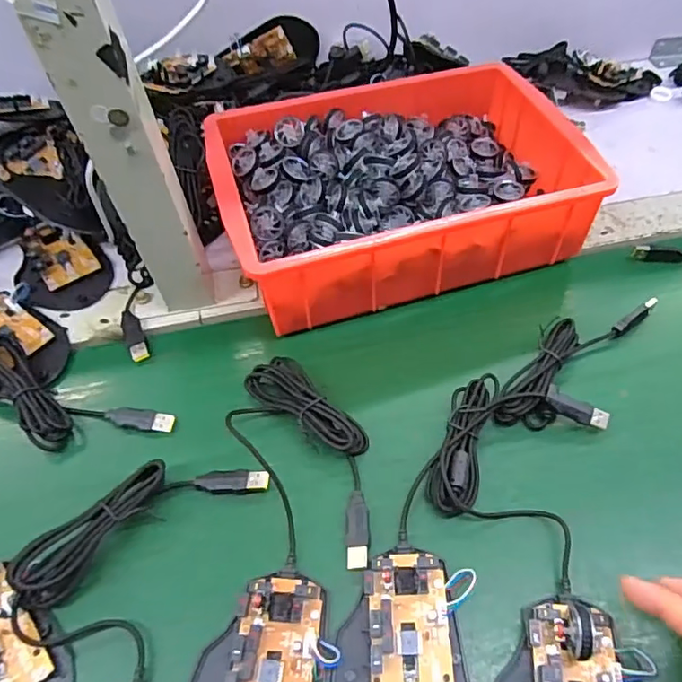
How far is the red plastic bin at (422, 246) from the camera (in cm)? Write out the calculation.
Edges: (228, 238), (596, 147)
True size ≈ 33.3 cm
Size in pixels = sqrt((596 - 228)^2 + (238 - 147)^2) = 379 px
Focal length ≈ 540 px
Distance from the camera = focal length * true size / size in pixels = 540 * 33.3 / 379 = 47.4 cm
